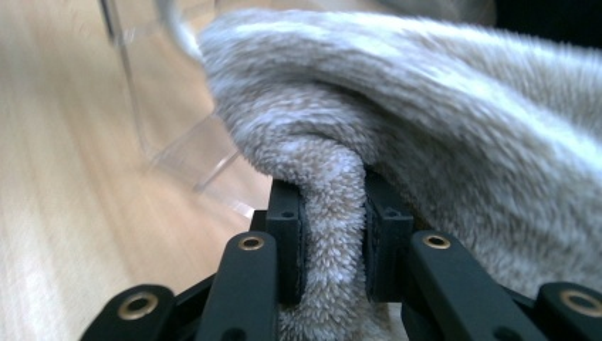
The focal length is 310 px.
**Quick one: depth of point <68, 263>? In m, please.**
Looks like 0.150 m.

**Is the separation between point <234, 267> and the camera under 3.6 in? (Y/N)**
Y.

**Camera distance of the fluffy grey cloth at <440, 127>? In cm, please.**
I'd estimate 7.4 cm.

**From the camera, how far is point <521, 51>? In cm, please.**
Close to 7.3 cm.

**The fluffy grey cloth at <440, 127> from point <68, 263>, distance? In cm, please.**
Approximately 17.5 cm.

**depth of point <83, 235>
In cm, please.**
It's 16.1 cm away.

